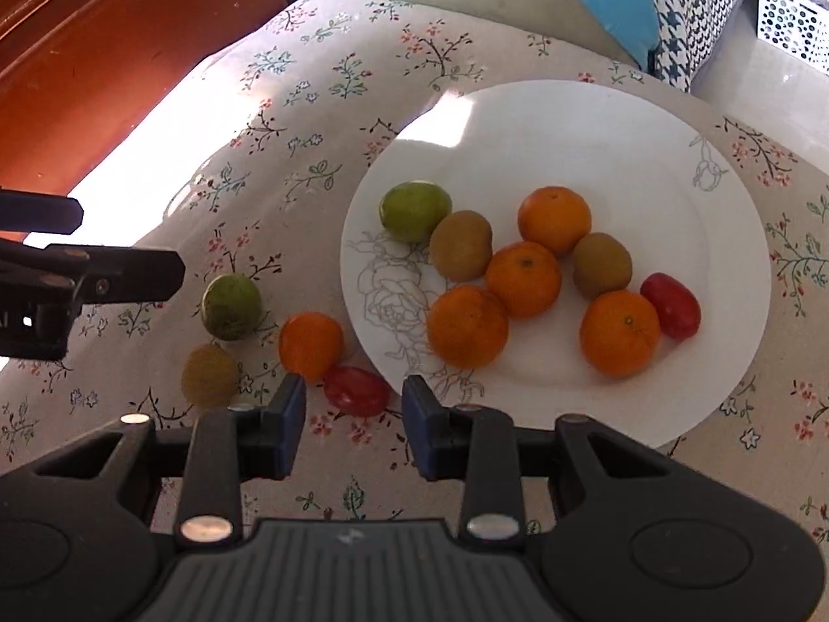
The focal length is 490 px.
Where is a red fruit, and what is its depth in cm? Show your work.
Pixel: (355, 390)
Endpoints: (322, 381), (388, 402)
Span in the image = √((388 - 322)² + (402 - 381)²) = 69 px
Physical span ≈ 2.8 cm
Depth = focal length · physical span / span in the image = 490 · 2.8 / 69 = 19.9 cm
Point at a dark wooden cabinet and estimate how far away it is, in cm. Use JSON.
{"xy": [81, 27], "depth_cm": 29.6}
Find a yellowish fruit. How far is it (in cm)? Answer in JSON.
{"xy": [210, 375], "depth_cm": 20.6}
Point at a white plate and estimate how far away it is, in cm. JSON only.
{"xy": [682, 146], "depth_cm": 20.2}
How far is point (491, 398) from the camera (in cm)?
17.5
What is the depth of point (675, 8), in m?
0.274
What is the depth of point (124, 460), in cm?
7.1
